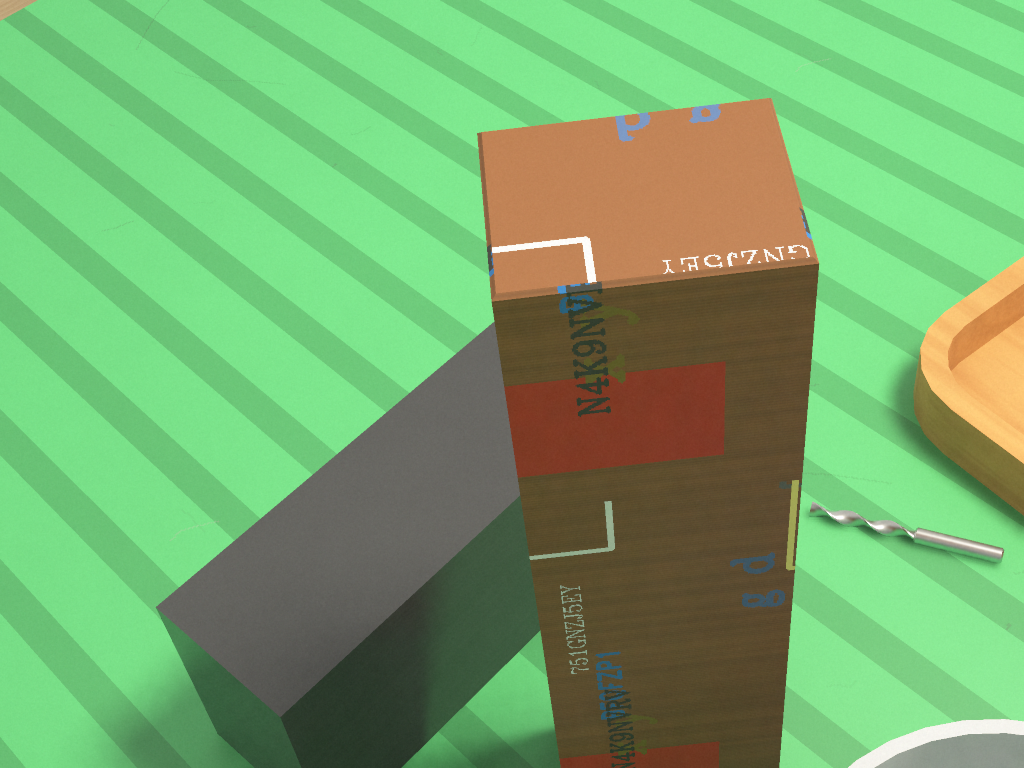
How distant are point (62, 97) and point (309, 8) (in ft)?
0.344

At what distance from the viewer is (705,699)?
324mm

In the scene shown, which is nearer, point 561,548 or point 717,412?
point 717,412

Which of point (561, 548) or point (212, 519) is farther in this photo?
point (212, 519)

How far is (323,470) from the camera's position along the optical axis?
391mm

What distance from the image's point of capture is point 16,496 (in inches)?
18.73

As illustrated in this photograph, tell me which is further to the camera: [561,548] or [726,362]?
[561,548]

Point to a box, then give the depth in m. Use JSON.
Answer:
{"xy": [656, 420], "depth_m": 0.254}

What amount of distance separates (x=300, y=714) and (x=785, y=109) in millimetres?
310

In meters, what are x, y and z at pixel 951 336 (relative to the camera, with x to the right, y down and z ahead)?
(0.130, -0.014, 0.456)

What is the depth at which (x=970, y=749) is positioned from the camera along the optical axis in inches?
11.97

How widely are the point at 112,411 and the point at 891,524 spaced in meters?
0.244

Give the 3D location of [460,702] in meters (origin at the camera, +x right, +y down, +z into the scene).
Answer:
(-0.014, 0.085, 0.411)

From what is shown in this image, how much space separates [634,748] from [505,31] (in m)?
0.348

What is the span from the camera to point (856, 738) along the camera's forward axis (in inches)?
15.63

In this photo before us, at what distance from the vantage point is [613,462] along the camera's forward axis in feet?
0.857

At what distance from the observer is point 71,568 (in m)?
0.456

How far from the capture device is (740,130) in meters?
0.249
